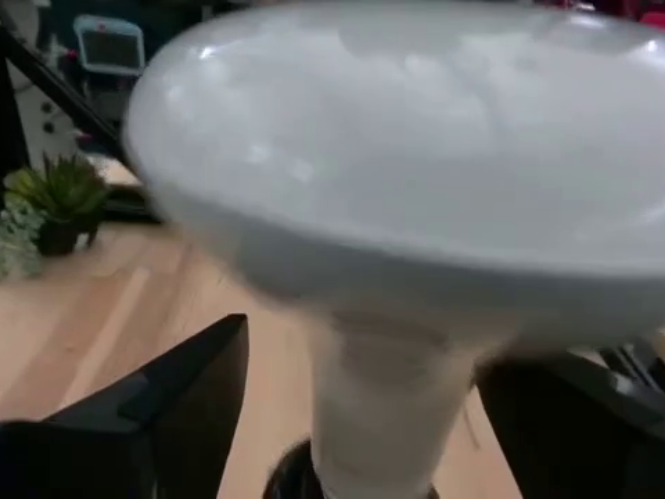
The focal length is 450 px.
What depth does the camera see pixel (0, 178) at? Approximately 53.6 cm.
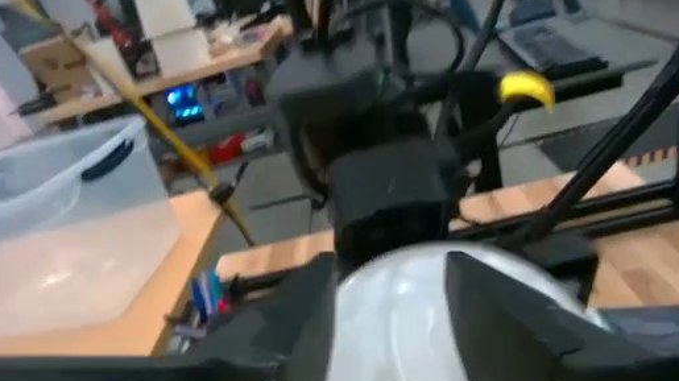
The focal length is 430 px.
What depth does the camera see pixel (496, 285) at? Approximately 8.1 cm.
